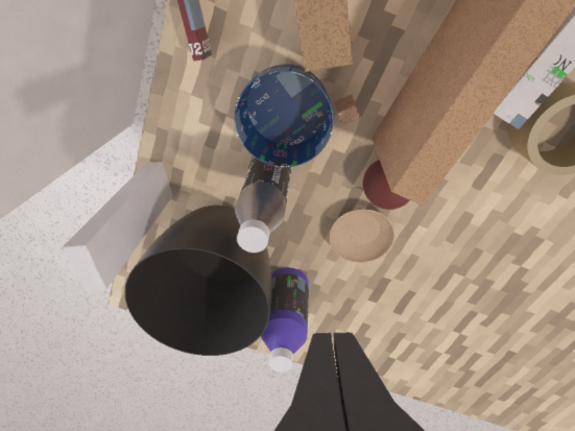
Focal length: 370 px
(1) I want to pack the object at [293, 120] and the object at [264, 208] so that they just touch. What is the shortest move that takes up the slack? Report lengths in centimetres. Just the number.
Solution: 0.5
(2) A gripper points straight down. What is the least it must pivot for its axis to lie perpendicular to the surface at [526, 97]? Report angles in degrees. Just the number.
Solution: 0
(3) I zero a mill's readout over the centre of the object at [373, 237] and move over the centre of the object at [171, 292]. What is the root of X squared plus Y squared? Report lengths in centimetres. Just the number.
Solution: 21.3
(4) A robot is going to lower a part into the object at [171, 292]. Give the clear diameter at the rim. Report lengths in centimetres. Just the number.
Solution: 17.7
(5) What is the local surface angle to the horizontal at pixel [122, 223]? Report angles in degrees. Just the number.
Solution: 90
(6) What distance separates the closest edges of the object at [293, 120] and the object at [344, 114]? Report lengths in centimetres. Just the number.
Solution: 0.5
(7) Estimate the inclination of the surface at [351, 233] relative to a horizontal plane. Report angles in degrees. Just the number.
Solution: 0
